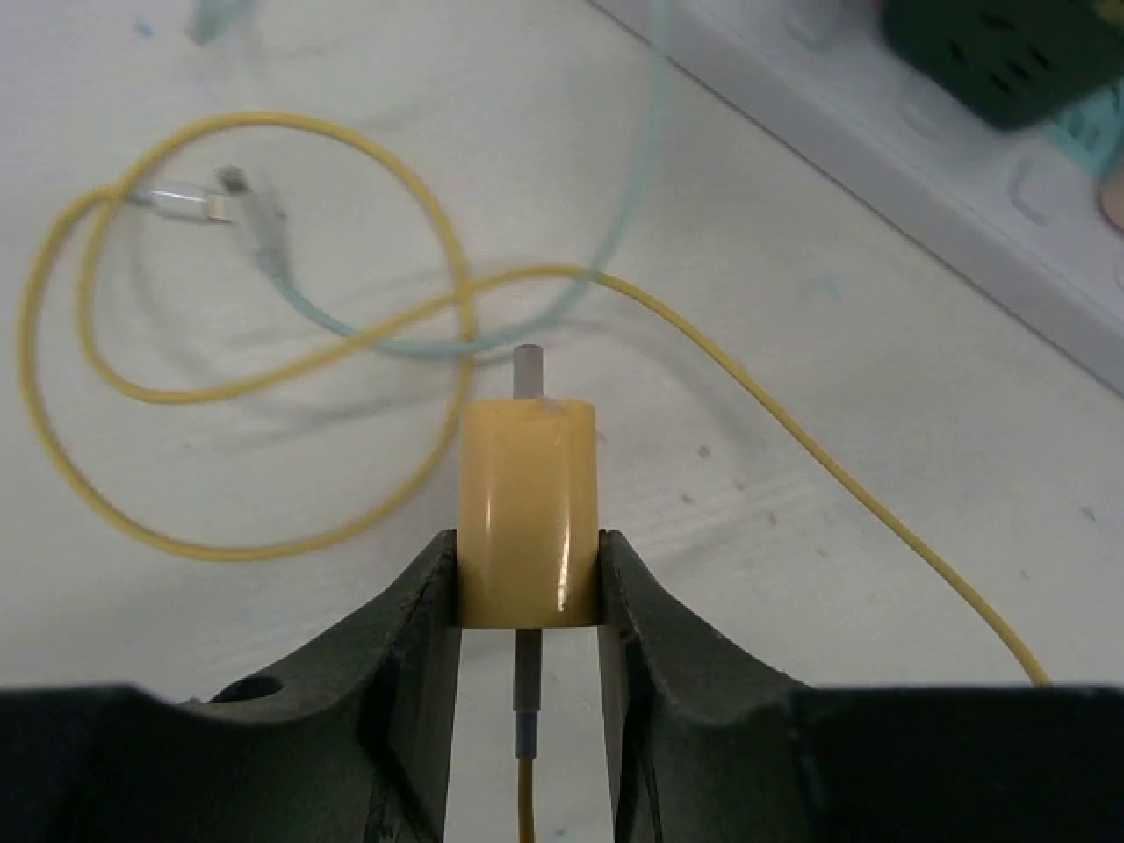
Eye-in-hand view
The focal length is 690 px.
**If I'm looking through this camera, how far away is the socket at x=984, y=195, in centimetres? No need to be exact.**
21

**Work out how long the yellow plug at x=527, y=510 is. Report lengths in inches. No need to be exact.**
2

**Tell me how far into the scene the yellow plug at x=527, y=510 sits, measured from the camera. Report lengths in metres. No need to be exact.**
0.12

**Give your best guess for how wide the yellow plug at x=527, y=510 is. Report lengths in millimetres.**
25

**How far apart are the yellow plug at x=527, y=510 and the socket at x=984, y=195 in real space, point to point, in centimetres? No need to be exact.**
19

